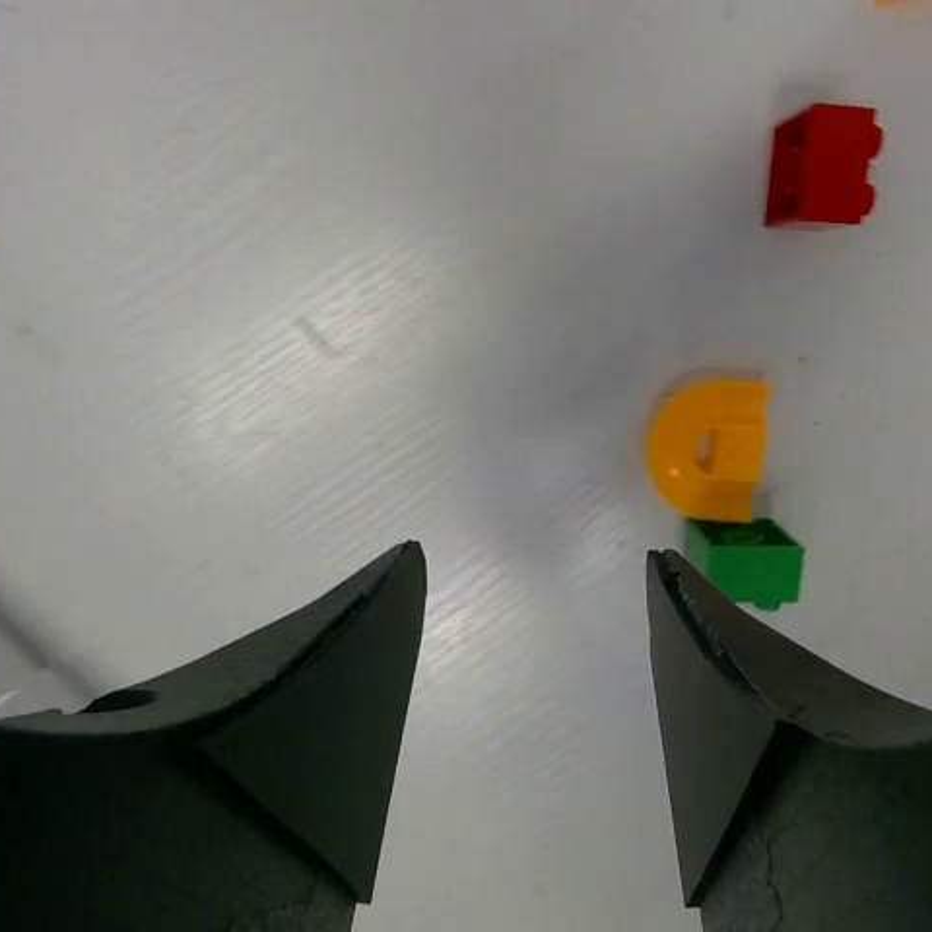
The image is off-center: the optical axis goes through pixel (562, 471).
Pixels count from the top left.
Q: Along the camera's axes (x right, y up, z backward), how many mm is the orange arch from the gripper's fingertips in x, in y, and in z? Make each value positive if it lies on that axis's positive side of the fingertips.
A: [55, 27, -107]
